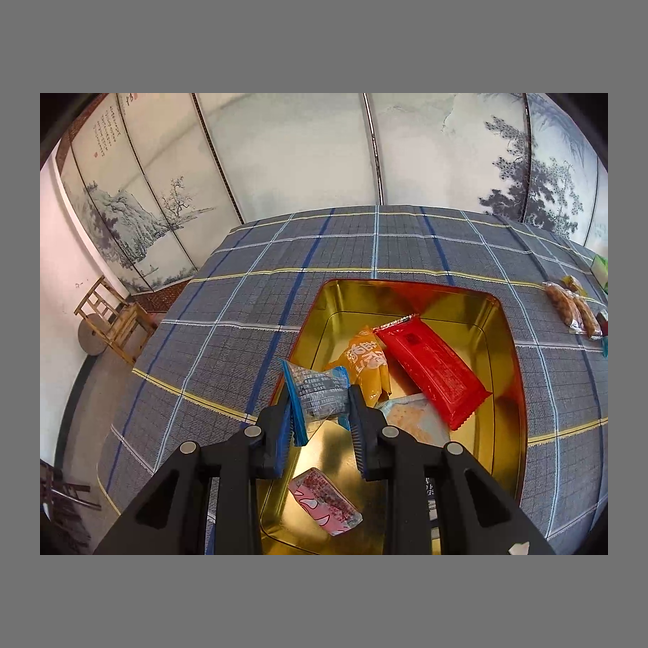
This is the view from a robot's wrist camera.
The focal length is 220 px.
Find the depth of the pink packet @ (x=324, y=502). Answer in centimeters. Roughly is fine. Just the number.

11

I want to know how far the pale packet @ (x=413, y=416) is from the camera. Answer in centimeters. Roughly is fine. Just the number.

14

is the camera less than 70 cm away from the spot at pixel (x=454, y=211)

yep

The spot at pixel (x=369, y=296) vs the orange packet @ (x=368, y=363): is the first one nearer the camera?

nope

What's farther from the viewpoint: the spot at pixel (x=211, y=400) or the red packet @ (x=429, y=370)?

spot at pixel (x=211, y=400)

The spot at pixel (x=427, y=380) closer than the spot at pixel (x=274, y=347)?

yep

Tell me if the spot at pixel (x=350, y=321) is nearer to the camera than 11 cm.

nope

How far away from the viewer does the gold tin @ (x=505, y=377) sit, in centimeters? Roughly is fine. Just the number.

13

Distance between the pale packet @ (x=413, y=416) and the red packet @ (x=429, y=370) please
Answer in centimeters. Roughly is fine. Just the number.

4

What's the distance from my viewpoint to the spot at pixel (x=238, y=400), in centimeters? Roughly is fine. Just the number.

20

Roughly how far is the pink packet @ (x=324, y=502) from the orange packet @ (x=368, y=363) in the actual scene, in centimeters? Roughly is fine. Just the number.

10

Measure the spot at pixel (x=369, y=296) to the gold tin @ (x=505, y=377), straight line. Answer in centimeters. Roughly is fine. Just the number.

15

